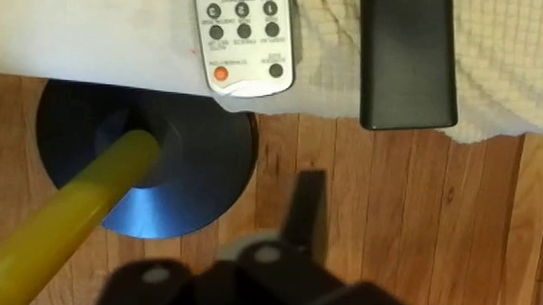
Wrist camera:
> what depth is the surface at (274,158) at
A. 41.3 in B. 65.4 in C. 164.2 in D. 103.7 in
A
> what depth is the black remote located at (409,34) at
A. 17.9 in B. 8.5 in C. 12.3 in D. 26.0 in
C
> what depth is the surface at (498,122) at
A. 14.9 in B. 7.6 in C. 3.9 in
A
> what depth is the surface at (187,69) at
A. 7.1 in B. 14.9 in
B
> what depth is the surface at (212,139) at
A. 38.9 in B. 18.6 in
A
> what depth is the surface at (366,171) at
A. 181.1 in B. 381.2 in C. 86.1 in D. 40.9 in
D
